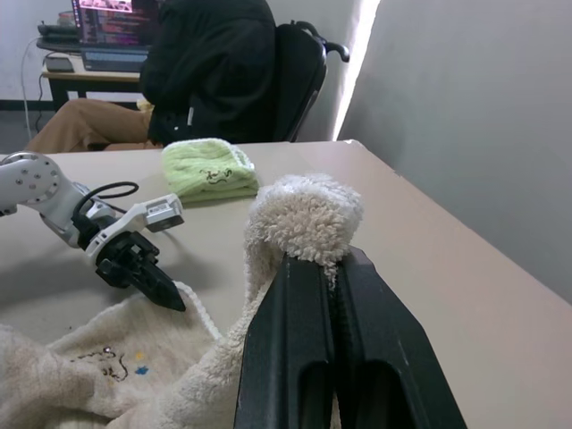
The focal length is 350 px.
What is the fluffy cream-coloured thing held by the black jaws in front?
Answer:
Towel
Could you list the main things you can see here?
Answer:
Towels, robot arm, gripper, table, seated person, chair, screen
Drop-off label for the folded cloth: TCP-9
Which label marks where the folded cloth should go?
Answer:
The folded cloth should go to TCP-9.
If you measured from the camera, would the surface at [337, 280] or the surface at [63, 130] be closer?
Answer:
The surface at [337, 280]
Measured from the camera, is the surface at [67, 120] farther than the surface at [207, 333]?
Answer:
Yes
From the camera, how far is the surface at [179, 59]?
Answer:
About 92.3cm
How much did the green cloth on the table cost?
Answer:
Can't tell from the photo
What's the z-distance of the person seen at [210, 63] from the camera?
Answer:
About 90.6cm
